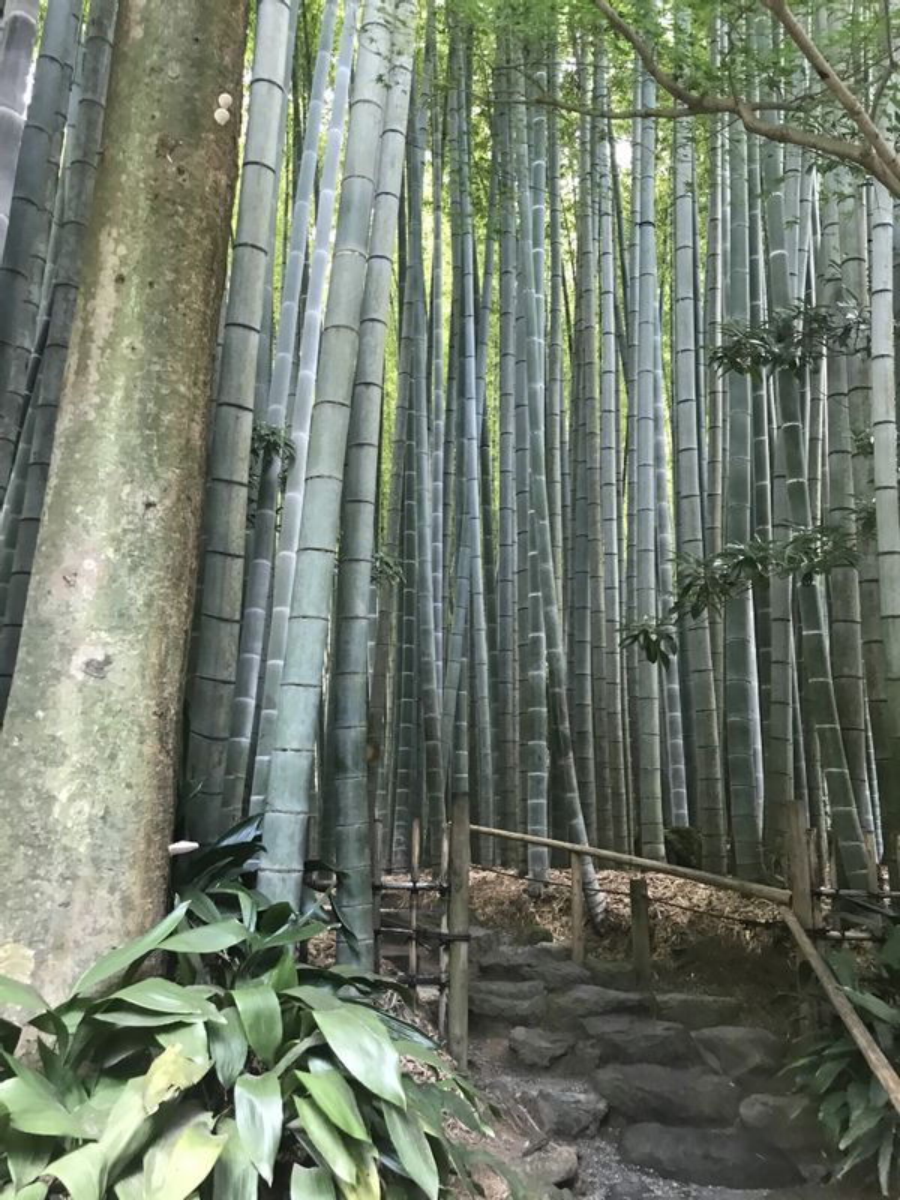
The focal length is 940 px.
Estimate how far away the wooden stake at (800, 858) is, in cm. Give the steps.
Edges: (795, 801), (802, 927)
Physical size ~ 38.2 cm
Size in pixels = sqrt((802 - 795)**2 + (927 - 801)**2) = 126 px
Distance = focal length * physical size / size in pixels = 940 * 38.2 / 126 = 285.0 cm
